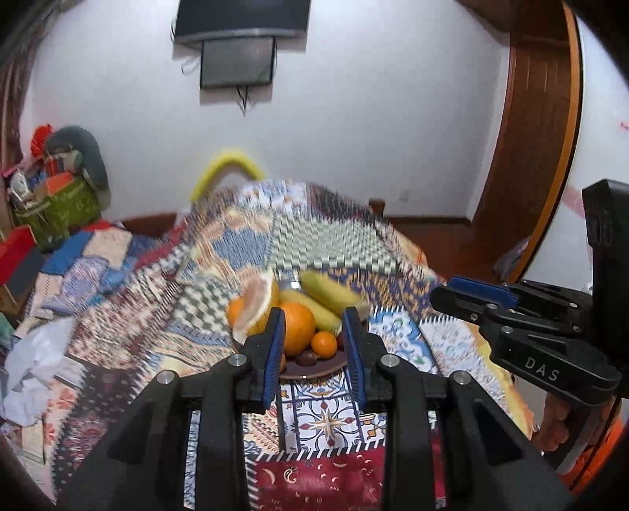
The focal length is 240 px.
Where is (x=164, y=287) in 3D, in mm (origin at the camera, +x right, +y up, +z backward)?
(-256, -57, -350)

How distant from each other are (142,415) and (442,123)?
6.497ft

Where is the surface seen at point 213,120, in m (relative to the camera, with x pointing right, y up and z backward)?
(-0.577, 0.752, -1.133)

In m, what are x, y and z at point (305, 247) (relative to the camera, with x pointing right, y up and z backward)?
(-0.020, 0.013, -0.514)

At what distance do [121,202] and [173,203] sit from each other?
0.407 m

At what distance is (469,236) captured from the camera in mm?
1912

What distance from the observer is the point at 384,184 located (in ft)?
5.468

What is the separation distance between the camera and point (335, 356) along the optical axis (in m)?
0.282

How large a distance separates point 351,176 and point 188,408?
5.373ft

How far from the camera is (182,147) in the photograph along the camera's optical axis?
1165mm

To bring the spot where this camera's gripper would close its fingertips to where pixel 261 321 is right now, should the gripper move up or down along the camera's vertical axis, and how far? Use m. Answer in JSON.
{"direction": "down", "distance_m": 0.036}

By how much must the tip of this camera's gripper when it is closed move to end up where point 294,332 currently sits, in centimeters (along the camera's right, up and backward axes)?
(-2.3, -5.4, -13.0)

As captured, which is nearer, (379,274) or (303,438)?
(303,438)

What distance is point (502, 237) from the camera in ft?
5.301

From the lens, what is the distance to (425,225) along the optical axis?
1.973 m

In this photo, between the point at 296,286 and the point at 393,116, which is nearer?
the point at 296,286

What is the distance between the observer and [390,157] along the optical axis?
5.055ft

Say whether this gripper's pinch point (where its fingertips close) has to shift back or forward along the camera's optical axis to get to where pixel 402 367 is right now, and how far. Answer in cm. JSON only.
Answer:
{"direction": "back", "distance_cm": 5.8}

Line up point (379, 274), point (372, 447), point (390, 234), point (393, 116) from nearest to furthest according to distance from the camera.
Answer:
1. point (372, 447)
2. point (379, 274)
3. point (390, 234)
4. point (393, 116)

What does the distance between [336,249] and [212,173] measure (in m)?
1.138

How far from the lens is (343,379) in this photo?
261mm

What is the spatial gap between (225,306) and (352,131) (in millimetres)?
1375

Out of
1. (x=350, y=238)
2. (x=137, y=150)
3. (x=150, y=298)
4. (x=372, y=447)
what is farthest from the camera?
(x=137, y=150)

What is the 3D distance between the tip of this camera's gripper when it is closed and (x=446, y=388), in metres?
0.082

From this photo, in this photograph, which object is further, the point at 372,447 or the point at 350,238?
the point at 350,238

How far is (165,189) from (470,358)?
5.390 feet

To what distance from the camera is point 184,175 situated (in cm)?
126.8
